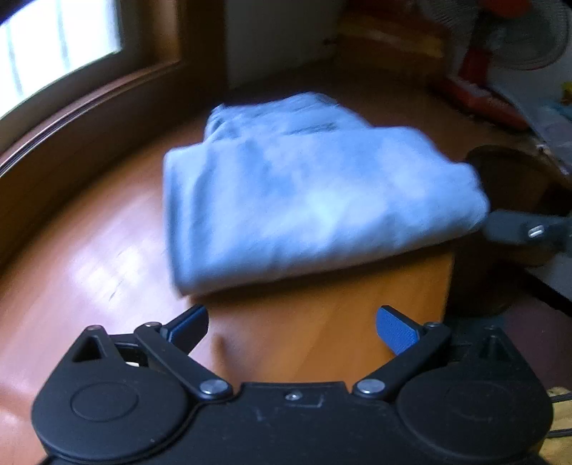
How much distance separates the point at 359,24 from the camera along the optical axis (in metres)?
0.678

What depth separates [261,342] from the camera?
0.545 feet

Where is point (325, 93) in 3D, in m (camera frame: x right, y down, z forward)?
(0.069, -0.303, 0.473)

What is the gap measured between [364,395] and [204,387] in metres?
0.043

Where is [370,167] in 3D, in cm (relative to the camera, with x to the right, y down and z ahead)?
(7.3, -7.0, 22.8)

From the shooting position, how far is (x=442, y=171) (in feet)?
0.716

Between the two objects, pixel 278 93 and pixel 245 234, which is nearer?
pixel 245 234

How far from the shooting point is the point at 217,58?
38.5cm

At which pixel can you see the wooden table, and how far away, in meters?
[89, 257], 0.202 meters

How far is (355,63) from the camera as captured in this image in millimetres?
744

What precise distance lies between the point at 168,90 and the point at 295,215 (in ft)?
1.141

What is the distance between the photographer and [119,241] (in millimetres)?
215

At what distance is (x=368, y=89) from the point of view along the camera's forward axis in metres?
0.530

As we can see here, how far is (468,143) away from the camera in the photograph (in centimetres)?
41.6

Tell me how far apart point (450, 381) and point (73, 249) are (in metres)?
0.312

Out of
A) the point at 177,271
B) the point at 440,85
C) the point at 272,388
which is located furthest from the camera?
the point at 440,85

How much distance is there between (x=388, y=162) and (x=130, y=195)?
27.7 centimetres

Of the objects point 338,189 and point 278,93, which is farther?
point 278,93
